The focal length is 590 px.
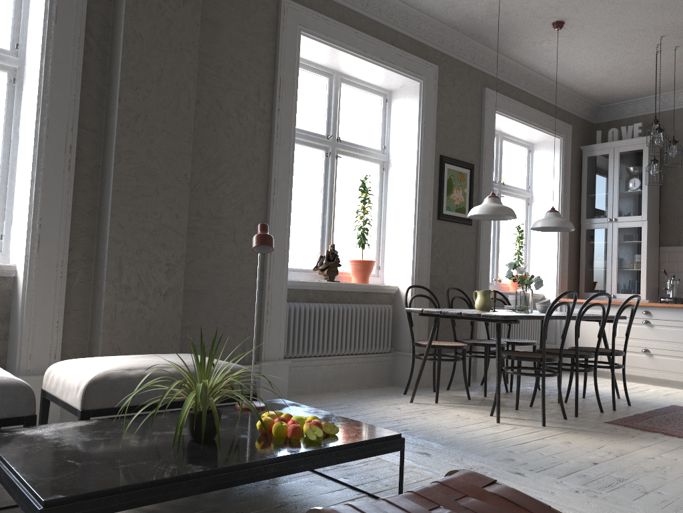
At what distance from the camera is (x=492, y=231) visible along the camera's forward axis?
683 cm

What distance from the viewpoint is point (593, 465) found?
3070 millimetres

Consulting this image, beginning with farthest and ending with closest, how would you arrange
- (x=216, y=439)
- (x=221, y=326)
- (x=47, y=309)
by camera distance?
(x=221, y=326) > (x=47, y=309) > (x=216, y=439)

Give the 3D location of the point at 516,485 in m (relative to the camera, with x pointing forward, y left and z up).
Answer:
(2.69, -0.68, -1.04)

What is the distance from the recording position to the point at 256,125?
4225mm

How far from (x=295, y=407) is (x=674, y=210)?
5841 mm

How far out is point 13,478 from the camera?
167cm

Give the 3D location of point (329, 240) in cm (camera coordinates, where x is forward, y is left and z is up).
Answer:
(514, 32, 14)

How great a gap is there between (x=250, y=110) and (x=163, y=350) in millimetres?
1768

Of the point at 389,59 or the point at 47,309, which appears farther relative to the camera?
the point at 389,59

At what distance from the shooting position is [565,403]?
15.8 ft

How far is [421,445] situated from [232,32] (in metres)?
2.99

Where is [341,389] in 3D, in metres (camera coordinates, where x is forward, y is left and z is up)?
(4.98, 0.21, -1.12)

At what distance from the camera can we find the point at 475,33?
556cm

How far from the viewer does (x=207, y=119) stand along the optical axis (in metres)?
3.97

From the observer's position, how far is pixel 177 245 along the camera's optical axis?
360 cm

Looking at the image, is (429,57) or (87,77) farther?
(429,57)

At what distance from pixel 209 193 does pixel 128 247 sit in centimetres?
75

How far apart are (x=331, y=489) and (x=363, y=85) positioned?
390 centimetres

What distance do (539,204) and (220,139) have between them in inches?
176

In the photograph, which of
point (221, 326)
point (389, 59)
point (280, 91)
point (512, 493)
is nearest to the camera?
point (512, 493)

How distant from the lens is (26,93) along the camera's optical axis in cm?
346

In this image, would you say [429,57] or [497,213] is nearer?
[497,213]
